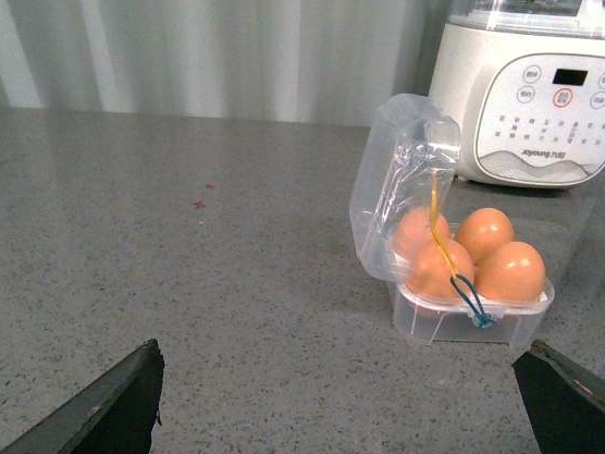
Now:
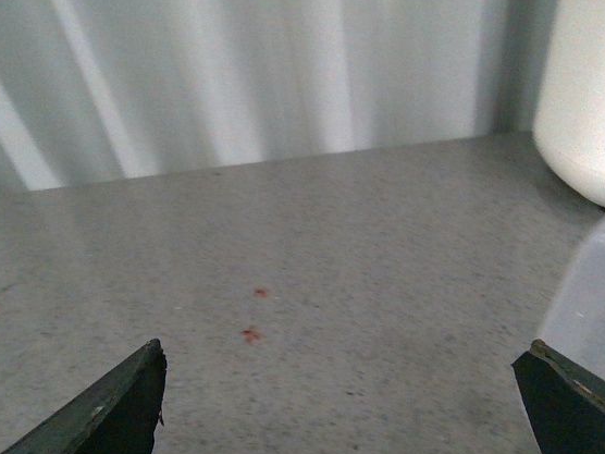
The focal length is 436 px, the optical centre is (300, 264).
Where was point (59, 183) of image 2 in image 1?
[42, 105]
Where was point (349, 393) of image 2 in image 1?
[256, 241]
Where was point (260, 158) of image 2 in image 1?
[221, 115]
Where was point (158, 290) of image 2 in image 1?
[128, 181]
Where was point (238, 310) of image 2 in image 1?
[189, 198]
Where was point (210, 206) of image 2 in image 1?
[174, 140]
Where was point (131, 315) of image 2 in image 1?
[106, 191]
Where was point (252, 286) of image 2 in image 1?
[201, 187]
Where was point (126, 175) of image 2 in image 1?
[104, 109]
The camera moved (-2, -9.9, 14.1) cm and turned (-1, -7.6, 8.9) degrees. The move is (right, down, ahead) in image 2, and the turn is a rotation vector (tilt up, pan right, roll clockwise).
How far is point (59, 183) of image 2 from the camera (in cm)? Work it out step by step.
Match in image 1: (42, 105)
Lens distortion: small
With the camera's turn undone = (42, 105) rotated by (1, 7.6, -8.9) degrees = (93, 143)
Disparity in y = 143 - 183 = -40 px
Pixels from centre = 143 - 264 = -121 px
Depth = (focal length * move down - pixels from centre * move ahead) / disparity = (436 * (-9.9) - (-121) * 14.1) / (-40) = (-4316.4 - (-1706.1)) / (-40) = -2610.3 / (-40) = 65.3 cm
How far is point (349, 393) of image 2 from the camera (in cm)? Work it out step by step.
Match in image 1: (256, 241)
Lens distortion: small
With the camera's turn undone = (256, 241) rotated by (1, 7.6, -8.9) degrees = (310, 236)
Disparity in y = 236 - 393 = -157 px
Pixels from centre = 236 - 264 = -28 px
Depth = (focal length * move down - pixels from centre * move ahead) / disparity = (436 * (-9.9) - (-28) * 14.1) / (-157) = (-4316.4 - (-394.8)) / (-157) = -3921.6 / (-157) = 25.0 cm
